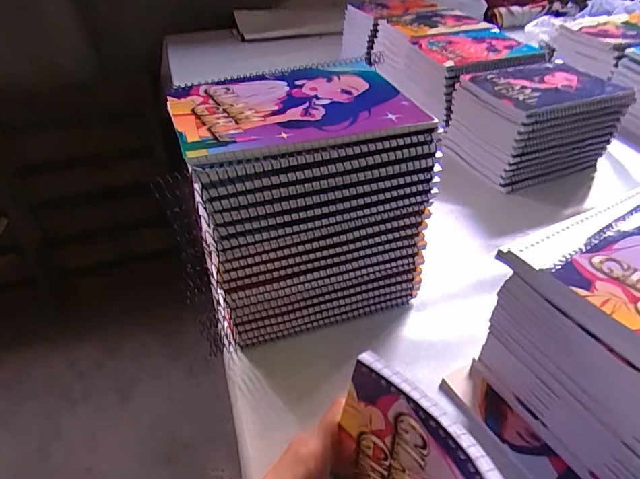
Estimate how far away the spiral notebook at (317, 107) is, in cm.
36.3
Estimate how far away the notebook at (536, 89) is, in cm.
63.7
